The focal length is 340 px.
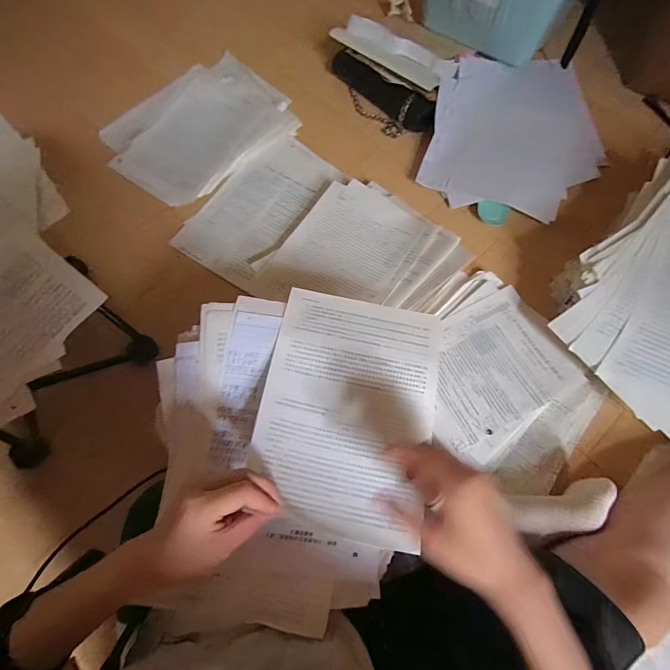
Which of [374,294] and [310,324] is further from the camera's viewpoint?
[374,294]

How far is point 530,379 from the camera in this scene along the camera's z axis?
530 mm

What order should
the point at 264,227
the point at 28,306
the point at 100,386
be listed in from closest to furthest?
the point at 28,306 → the point at 100,386 → the point at 264,227

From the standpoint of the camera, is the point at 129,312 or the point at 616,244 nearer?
the point at 616,244

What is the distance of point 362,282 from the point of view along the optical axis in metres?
0.58

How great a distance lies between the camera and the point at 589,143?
2.137 feet

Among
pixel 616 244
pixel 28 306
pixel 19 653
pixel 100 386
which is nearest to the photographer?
pixel 19 653

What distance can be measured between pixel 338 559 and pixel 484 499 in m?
0.18

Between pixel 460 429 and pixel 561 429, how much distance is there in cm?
15.2

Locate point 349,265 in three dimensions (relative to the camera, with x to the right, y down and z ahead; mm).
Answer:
(24, -120, 589)

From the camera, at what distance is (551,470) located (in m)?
0.49

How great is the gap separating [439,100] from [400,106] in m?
0.07

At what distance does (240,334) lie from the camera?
1.332 ft

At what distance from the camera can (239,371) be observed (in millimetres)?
397

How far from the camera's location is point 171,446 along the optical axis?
1.242ft

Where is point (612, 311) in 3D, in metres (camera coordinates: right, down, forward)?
(0.383, -0.032, 0.471)

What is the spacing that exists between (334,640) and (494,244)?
61.9cm

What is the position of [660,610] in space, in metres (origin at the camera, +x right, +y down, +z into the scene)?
(0.349, 0.295, 0.366)

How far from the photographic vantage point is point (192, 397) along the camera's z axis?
39.1cm

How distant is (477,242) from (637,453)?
15.89 inches

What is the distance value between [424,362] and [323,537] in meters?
0.22

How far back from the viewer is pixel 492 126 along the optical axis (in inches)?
25.79
